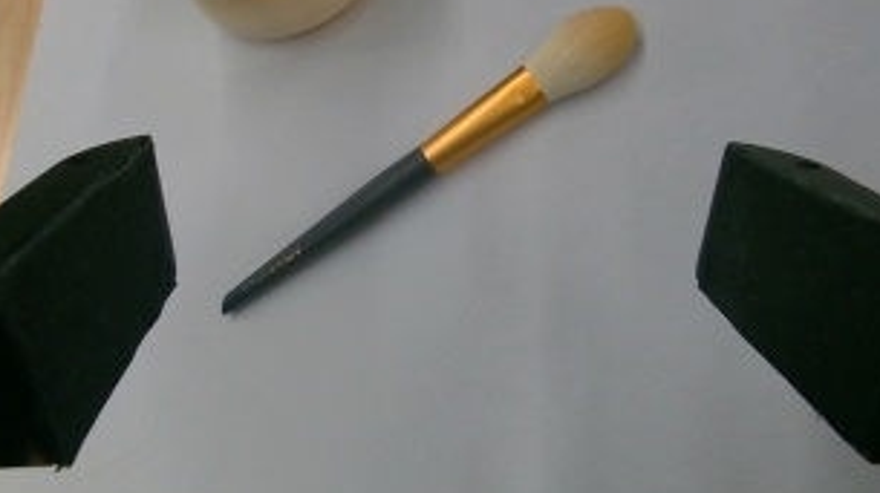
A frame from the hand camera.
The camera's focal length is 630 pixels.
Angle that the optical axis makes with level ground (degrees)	67
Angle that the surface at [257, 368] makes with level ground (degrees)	0
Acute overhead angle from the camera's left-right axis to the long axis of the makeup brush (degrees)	27
